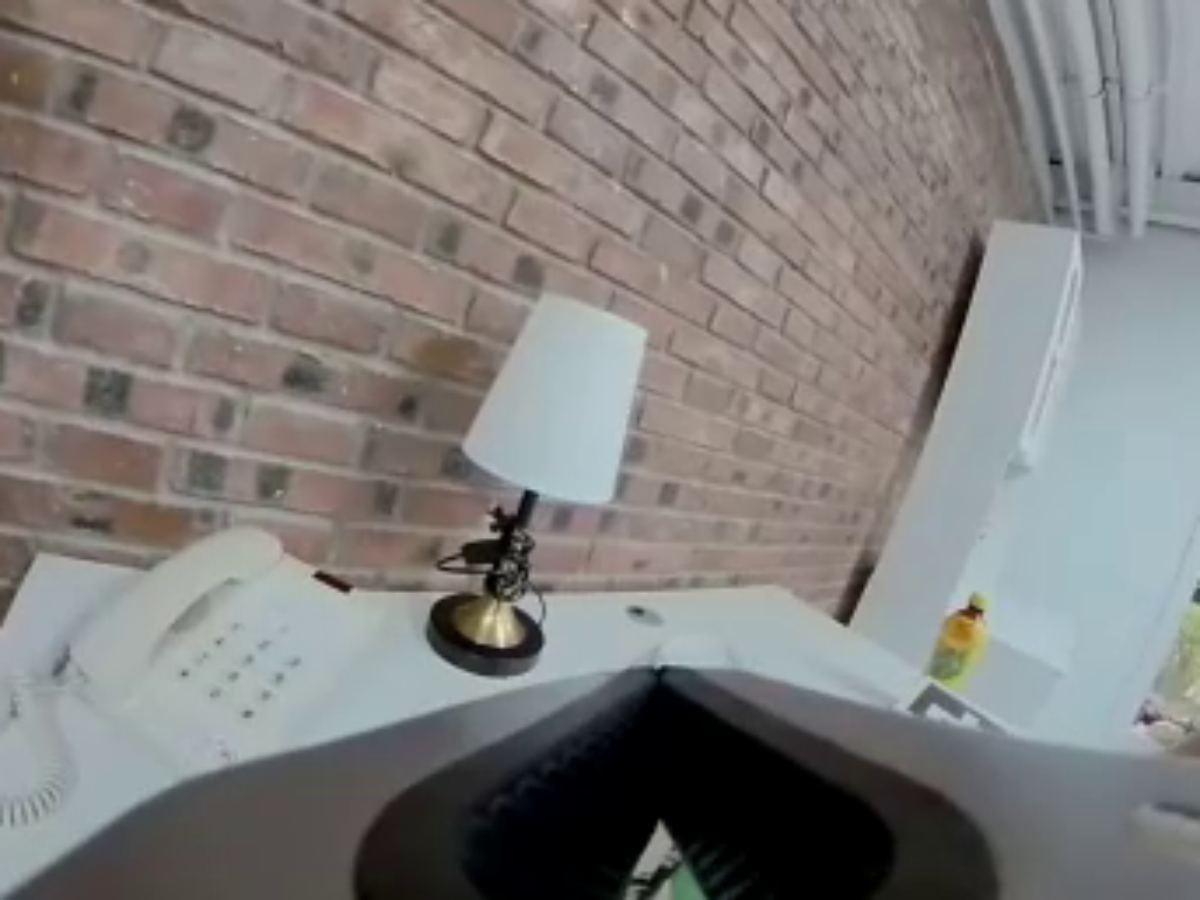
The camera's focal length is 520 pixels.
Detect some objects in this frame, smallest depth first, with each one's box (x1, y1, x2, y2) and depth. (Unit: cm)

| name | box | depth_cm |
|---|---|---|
| white table lamp | [427, 294, 647, 676] | 46.7 |
| yellow bottle | [927, 592, 987, 690] | 68.2 |

